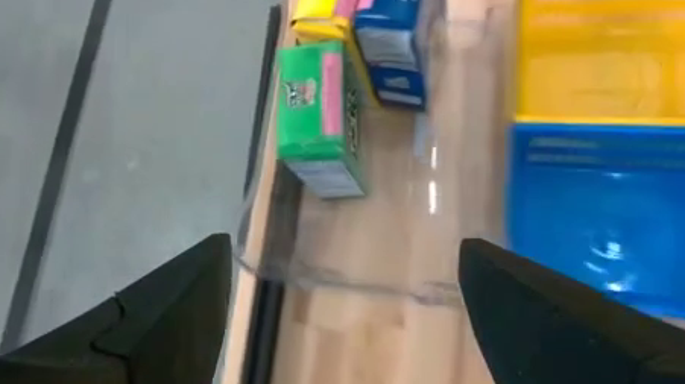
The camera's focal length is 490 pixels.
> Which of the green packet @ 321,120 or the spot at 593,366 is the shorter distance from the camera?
the spot at 593,366
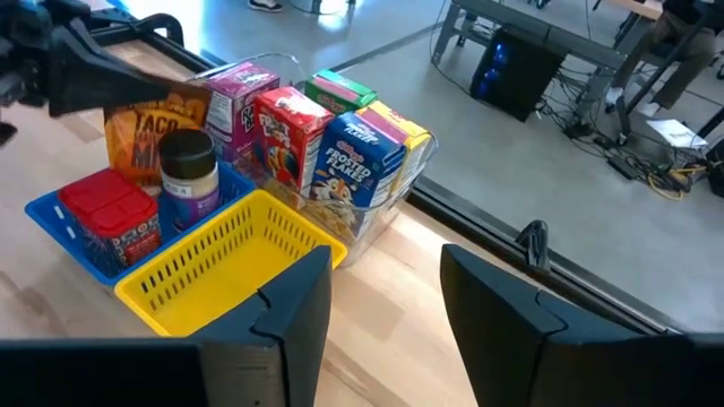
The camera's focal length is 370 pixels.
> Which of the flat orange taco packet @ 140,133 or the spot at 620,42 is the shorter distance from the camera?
the flat orange taco packet @ 140,133
